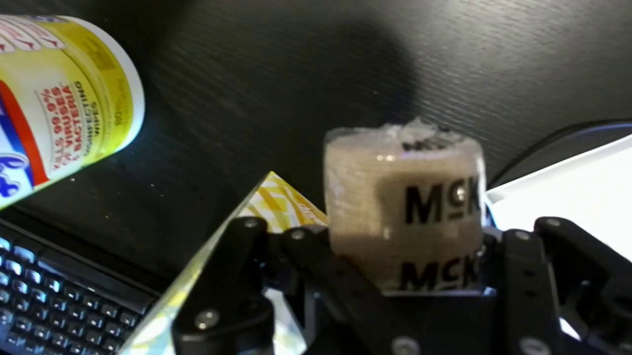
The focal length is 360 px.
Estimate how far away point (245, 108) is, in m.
0.280
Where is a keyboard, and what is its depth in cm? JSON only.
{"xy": [73, 309], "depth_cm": 34.6}
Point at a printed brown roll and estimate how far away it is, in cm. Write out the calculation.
Pixel: (405, 171)
Opposite edges: (327, 209), (482, 203)
Span in pixels = √((482 − 327)² + (209 − 203)²) = 155 px
Actual span ≈ 5.0 cm
Depth = focal length × actual span / span in pixels = 360 × 5.0 / 155 = 11.6 cm
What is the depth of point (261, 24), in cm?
25.5
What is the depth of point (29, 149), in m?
0.189
